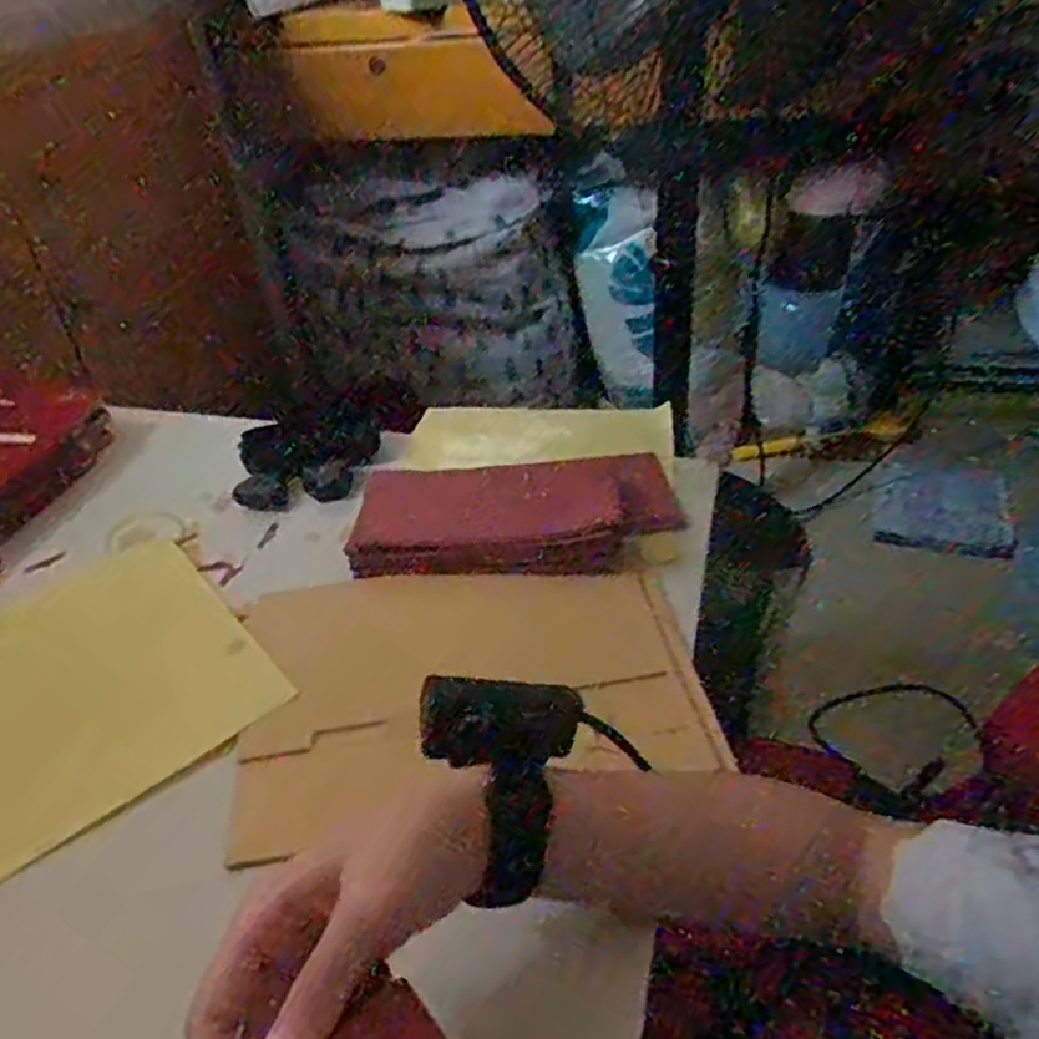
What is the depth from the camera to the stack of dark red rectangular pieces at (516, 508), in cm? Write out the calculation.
Opposite edges: (348, 536), (684, 512)
Physical size across the view ≈ 23.5 cm
Size in the image = √((684 - 348)² + (536 - 512)²) = 337 px
Focal length ≈ 820 px
Depth = focal length × physical size / size in the image = 820 × 23.5 / 337 = 57.2 cm
